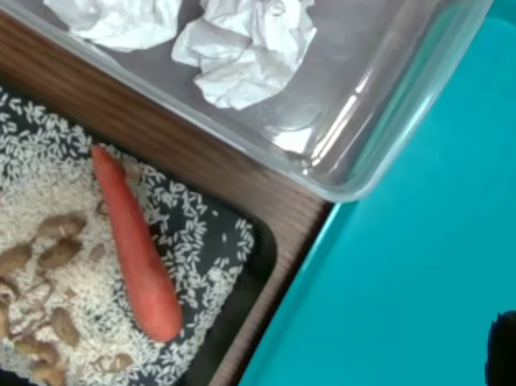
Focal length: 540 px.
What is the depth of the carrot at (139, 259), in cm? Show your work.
True size ≈ 12.6 cm
Opposite edges: (103, 149), (167, 340)
Apparent size = √((167 - 103)² + (340 - 149)²) = 201 px
Distance from the camera = focal length · true size / apparent size = 540 · 12.6 / 201 = 33.9 cm
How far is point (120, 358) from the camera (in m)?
0.353
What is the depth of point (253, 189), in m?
0.360
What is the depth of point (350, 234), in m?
0.362
